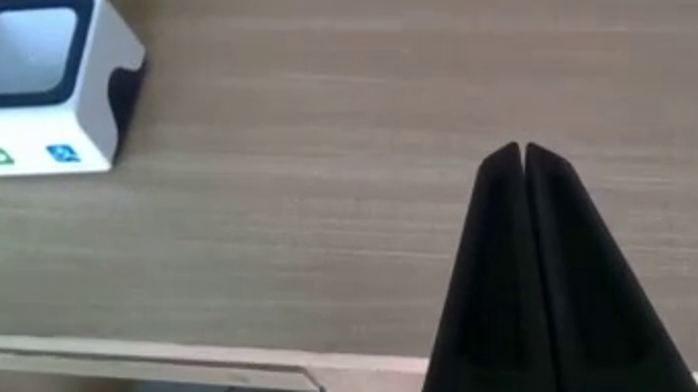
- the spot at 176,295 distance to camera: 17 in
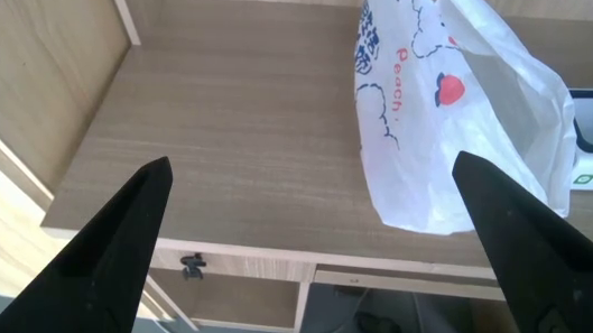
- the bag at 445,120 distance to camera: 14 in
